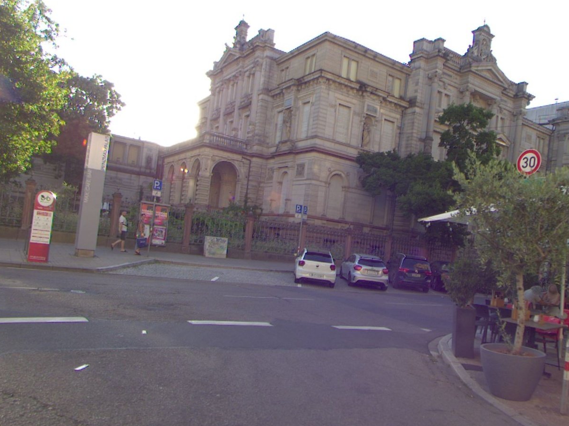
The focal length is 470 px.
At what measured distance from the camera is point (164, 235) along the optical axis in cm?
2322

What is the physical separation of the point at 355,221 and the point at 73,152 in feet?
124

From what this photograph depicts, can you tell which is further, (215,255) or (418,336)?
(215,255)

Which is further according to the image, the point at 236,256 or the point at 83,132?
the point at 83,132

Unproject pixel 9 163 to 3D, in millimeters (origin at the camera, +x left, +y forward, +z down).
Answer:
(11679, 21132, -2013)

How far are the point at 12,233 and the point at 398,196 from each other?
895 inches

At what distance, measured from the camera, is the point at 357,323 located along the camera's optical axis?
1032 centimetres

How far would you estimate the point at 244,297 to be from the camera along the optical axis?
489 inches

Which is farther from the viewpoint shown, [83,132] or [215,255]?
[83,132]

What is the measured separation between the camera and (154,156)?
70646 millimetres

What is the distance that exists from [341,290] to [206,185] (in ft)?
71.4

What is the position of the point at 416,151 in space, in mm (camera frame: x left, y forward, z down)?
(-10986, 38160, -4948)

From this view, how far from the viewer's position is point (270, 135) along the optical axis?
41324 millimetres

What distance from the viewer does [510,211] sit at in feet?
16.9

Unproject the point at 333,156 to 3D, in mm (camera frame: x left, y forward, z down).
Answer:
(-3779, 35193, -4099)

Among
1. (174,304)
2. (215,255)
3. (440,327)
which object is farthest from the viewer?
(215,255)

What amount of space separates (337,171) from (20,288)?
1102 inches

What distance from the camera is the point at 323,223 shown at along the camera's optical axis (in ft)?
115

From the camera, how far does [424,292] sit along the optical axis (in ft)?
73.2

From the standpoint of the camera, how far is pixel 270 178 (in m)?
40.2

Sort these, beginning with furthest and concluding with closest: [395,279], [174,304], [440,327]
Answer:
[395,279], [440,327], [174,304]

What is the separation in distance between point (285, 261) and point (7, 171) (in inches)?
543

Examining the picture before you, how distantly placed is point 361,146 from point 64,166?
44.8 m
